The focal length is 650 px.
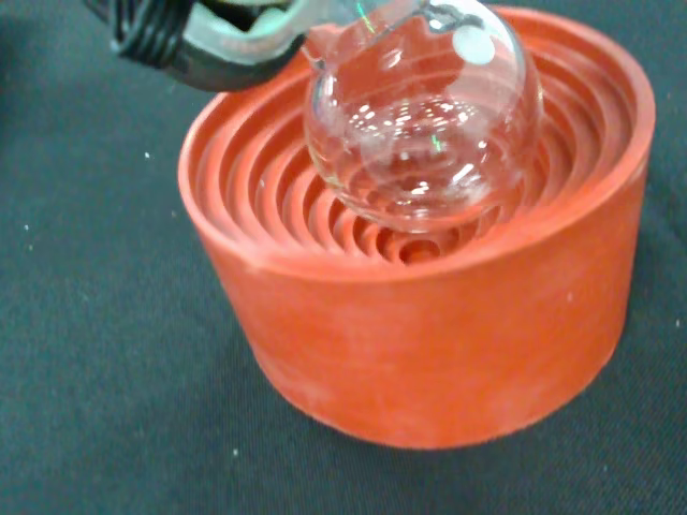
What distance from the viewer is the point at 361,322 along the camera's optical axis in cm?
11.0

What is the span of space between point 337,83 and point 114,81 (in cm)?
19.4

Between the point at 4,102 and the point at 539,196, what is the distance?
10.24 inches

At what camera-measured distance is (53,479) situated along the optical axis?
147 mm

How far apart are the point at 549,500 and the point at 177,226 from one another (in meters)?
0.14

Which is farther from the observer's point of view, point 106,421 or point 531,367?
point 106,421

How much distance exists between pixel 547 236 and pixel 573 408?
0.166ft

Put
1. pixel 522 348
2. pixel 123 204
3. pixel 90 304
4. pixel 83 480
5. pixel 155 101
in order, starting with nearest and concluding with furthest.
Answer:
pixel 522 348 → pixel 83 480 → pixel 90 304 → pixel 123 204 → pixel 155 101

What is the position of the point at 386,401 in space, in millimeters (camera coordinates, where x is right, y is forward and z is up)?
(8, 126, -28)

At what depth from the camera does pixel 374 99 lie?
136 mm

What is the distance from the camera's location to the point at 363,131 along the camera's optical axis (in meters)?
0.14

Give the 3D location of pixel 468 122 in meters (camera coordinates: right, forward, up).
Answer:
(0.024, 0.131, 0.027)

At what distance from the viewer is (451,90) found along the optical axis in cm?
13.2

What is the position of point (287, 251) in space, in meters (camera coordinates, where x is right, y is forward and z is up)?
(-0.012, 0.130, 0.001)

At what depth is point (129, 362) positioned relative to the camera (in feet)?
0.55

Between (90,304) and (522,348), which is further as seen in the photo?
(90,304)

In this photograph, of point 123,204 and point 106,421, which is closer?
point 106,421

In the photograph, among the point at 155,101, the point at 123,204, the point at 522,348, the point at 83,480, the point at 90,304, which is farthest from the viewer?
the point at 155,101

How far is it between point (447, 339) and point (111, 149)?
18.3 cm

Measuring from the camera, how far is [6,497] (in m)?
0.14

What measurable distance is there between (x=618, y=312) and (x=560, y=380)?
20 millimetres

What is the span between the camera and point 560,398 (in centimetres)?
13.4

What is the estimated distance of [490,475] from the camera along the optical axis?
0.423 ft
